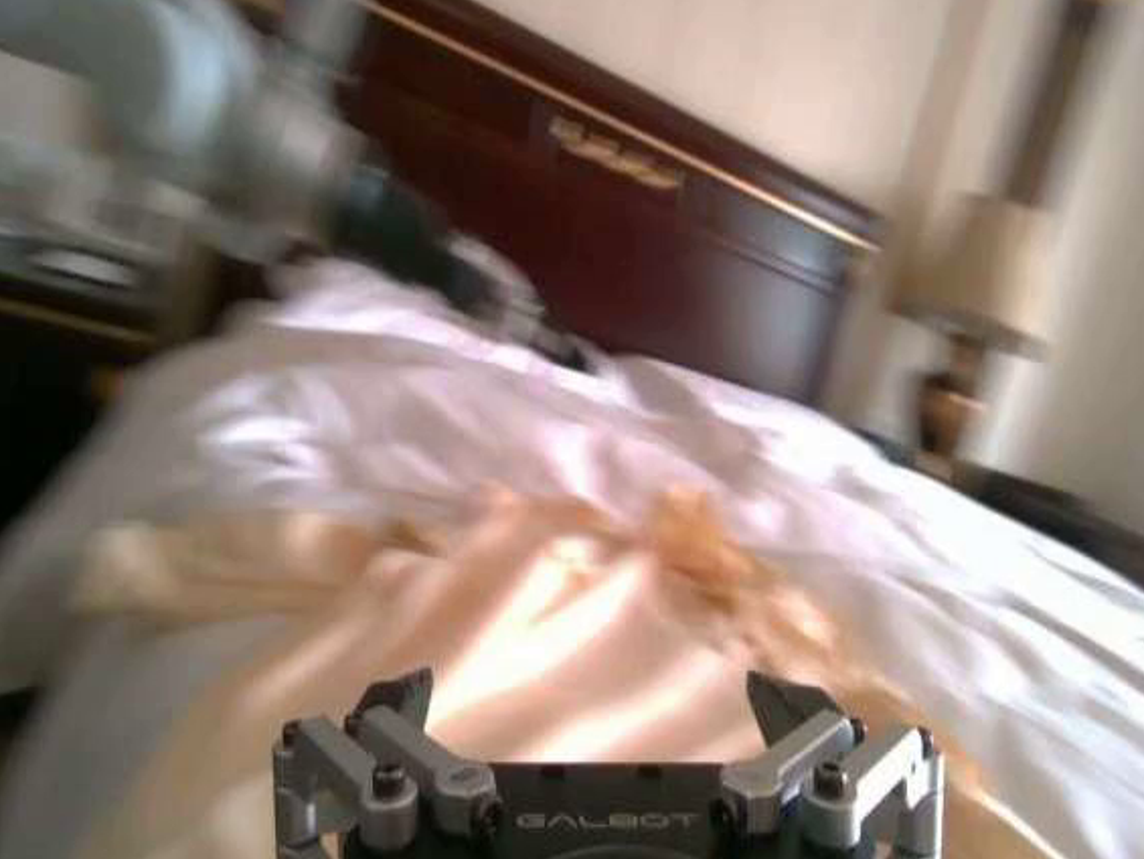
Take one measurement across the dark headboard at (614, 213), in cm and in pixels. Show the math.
Real size ≈ 162.1 cm
Edges: (355, 77), (834, 329)
Size in the image = √((834 - 355)² + (329 - 77)²) = 541 px
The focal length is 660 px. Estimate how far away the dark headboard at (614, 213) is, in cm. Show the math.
Distance from the camera = focal length · real size / size in the image = 660 · 162.1 / 541 = 197.8 cm
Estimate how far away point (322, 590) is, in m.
0.493
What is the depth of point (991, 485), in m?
2.716
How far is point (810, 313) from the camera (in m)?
2.204
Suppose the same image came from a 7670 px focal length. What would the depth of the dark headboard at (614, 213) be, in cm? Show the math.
Distance from the camera = focal length · real size / size in the image = 7670 · 162.1 / 541 = 2298.2 cm
